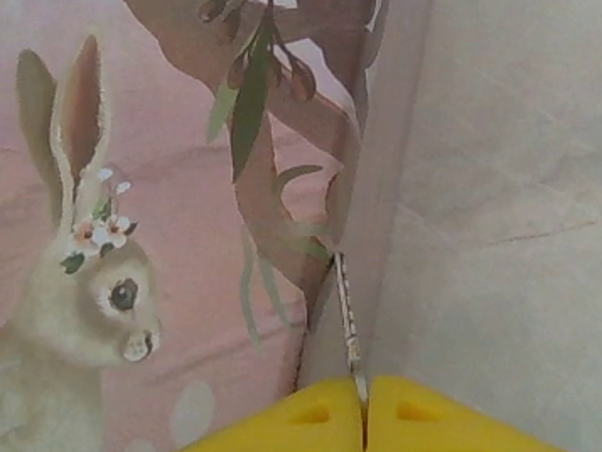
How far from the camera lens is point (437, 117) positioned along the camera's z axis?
0.183 m

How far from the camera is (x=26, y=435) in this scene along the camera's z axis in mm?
103

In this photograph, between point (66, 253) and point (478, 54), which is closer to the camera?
point (66, 253)

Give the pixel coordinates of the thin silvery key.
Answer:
(349, 324)

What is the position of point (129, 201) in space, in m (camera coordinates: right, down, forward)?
(-0.026, -0.004, 0.104)

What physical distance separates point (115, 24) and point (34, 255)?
39 mm

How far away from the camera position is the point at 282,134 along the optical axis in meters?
0.100

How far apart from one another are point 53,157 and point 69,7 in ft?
0.087

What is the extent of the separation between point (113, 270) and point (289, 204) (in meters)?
0.028

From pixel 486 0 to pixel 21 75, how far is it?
0.428 feet

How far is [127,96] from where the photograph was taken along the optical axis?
0.107 meters

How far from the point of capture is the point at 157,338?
99 mm

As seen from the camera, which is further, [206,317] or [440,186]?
[440,186]

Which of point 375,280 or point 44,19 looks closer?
point 44,19

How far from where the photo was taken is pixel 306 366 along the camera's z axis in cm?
9.7

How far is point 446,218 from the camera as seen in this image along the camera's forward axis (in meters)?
0.178

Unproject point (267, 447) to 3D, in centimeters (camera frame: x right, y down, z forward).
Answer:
(-0.4, 2.4, 7.6)

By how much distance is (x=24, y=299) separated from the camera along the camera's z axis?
0.346 ft
